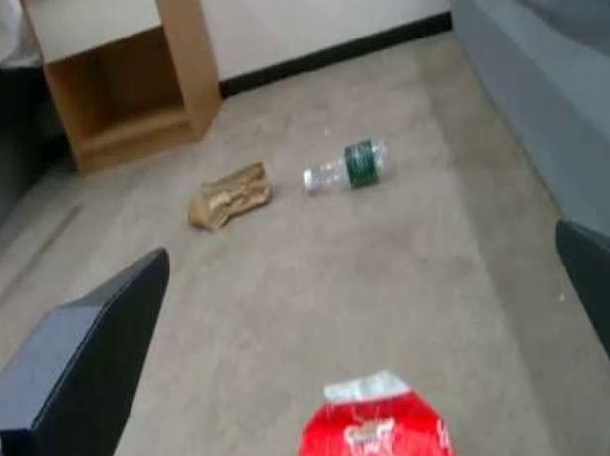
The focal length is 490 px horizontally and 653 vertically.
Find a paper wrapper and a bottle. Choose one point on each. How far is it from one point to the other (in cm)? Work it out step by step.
Paper wrapper: at (244, 190), depth ≈ 102.9 cm
Bottle: at (360, 168), depth ≈ 95.7 cm
Offset across the image ≈ 24.0 cm
Depth offset = 102.9 − 95.7 = 7.2 cm
Distance = √(offset across the image² + depth offset²) = √(24.0² + 7.2²) = 25.1 cm
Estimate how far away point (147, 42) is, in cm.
164.0
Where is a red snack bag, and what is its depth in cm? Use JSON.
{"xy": [376, 454], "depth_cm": 47.0}
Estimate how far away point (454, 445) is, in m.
0.499
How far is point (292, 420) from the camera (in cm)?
58.0
